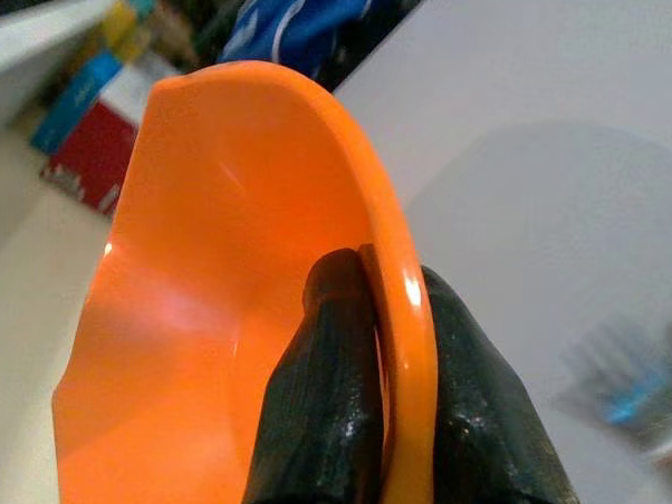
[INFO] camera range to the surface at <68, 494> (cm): 17.3
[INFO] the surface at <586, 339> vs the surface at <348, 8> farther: surface at <348, 8>
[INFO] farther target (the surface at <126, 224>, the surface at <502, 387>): surface at <126, 224>
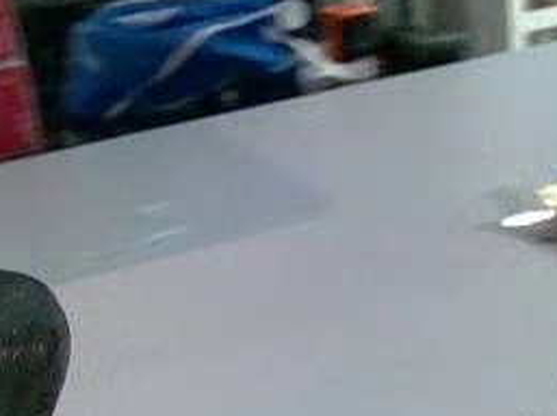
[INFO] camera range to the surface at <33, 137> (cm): 100.2
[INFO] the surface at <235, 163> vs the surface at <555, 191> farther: surface at <235, 163>
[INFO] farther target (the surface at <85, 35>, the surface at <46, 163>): surface at <85, 35>
